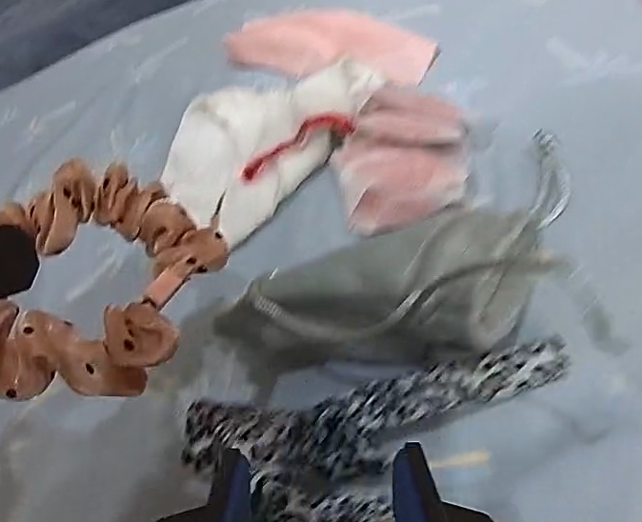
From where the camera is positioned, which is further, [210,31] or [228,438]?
[210,31]

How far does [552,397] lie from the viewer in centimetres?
16.4

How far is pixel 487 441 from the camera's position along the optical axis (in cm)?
16.3

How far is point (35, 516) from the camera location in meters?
0.19

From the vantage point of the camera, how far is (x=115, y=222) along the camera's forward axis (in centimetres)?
15.9

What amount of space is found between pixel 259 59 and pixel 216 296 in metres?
0.16

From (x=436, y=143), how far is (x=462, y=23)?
0.418 ft

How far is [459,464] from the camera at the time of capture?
0.530ft

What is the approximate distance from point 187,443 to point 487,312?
0.355 ft

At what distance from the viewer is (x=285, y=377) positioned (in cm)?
19.7

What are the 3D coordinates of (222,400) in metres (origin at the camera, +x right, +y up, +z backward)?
(-0.034, -0.048, -0.200)

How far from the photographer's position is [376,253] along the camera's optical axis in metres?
0.17

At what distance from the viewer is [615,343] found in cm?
16.8

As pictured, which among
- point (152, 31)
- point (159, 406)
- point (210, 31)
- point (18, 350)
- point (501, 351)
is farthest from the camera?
point (152, 31)

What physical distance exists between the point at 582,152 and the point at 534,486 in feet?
0.45

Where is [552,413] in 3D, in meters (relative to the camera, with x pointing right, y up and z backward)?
(0.069, -0.044, -0.161)

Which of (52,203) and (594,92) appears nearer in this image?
(52,203)

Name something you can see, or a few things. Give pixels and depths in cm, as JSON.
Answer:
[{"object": "white glove", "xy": [259, 161], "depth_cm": 25.0}, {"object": "grey drawstring pouch", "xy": [393, 295], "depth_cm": 16.1}]
